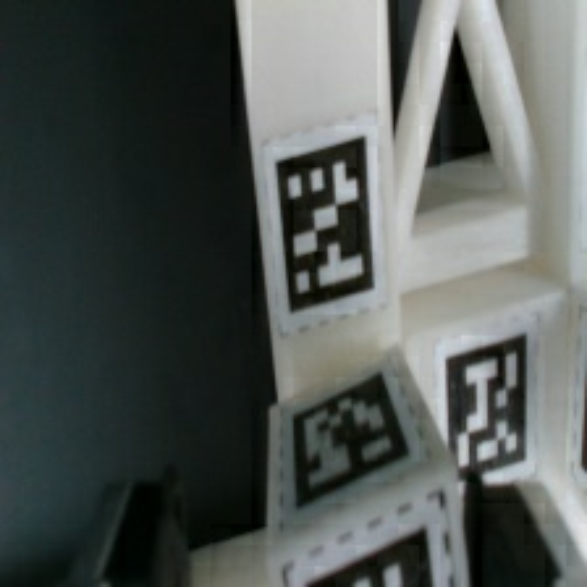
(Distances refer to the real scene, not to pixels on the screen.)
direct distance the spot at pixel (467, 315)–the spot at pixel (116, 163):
151 mm
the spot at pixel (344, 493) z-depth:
73 mm
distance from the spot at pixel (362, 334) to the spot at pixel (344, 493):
33 mm
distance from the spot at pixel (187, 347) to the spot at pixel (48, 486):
84 mm
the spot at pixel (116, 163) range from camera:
184 mm
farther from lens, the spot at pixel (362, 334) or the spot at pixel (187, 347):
the spot at pixel (187, 347)
